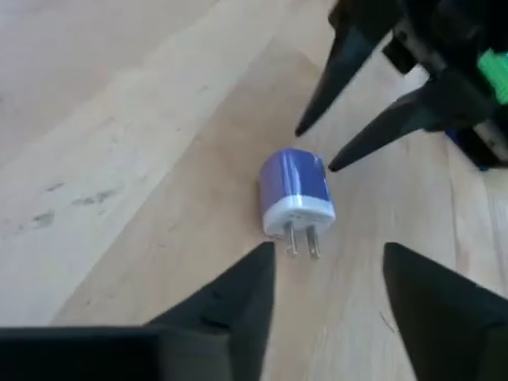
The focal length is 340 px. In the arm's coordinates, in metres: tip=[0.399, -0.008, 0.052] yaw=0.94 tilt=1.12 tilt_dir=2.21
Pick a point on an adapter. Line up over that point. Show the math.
Adapter: pixel (296, 191)
Going straight down, the gripper lands at: (255, 308)
Offset right in the image ~ 0.001 m
Offset up in the image ~ 0.043 m
Image right, in the arm's axes = (cos(yaw), sin(yaw)) = (cos(0.94), sin(0.94)) = (0.590, 0.808)
Image up, in the arm's axes = (-sin(yaw), cos(yaw)) = (-0.808, 0.590)
Move = offset right * image right + offset up * image up = 0.001 * (0.590, 0.808) + 0.043 * (-0.808, 0.590) = (-0.034, 0.026) m
Target = tip + move = (0.399, -0.008) + (-0.034, 0.026) = (0.365, 0.018) m
Distance to move = sqrt((-0.034)**2 + 0.026**2) = 0.043 m
Already lined up (within 0.02 m)? 0.043 >= 0.02, so no
